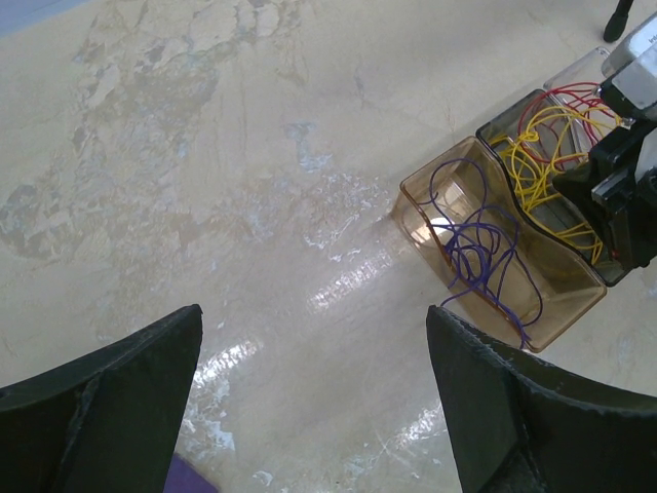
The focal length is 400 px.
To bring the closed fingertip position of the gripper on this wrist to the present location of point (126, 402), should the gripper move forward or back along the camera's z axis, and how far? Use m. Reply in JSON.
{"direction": "back", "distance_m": 0.055}

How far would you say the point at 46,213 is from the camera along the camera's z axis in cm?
35.5

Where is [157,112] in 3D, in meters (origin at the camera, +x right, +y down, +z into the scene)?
(-0.173, -0.134, 0.388)

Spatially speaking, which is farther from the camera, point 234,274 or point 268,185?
point 268,185

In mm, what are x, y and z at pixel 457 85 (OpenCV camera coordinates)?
(128, -171, 416)

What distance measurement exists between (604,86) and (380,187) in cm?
20.9

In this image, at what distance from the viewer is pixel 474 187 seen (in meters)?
0.371

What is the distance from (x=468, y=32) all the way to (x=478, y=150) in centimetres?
19.3

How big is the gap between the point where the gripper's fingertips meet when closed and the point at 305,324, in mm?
200

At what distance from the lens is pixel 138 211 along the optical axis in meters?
0.361

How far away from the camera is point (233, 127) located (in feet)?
1.272

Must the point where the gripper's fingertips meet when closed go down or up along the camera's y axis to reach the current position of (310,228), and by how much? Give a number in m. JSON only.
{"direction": "up", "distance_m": 0.044}

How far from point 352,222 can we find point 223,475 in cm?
23.4

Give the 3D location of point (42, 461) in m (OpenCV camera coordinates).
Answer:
(-0.049, 0.035, 0.066)

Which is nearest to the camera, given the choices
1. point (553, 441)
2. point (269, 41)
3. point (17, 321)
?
point (553, 441)

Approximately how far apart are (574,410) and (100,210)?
1.292 feet

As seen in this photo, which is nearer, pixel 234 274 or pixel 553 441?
pixel 553 441

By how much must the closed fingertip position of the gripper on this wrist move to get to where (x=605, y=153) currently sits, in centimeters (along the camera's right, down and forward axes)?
(16.0, -7.9, 7.5)

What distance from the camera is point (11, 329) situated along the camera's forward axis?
1.077 ft

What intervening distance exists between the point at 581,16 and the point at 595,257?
0.940 feet

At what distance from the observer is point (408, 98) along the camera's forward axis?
0.408 metres

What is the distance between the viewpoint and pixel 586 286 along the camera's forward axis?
0.311 meters

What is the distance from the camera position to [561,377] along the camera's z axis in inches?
3.26

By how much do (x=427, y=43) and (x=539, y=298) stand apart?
287 millimetres

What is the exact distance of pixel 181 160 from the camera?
0.376m

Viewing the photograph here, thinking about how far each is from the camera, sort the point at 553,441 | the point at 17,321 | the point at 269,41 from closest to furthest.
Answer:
the point at 553,441 → the point at 17,321 → the point at 269,41

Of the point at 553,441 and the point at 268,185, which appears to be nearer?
the point at 553,441
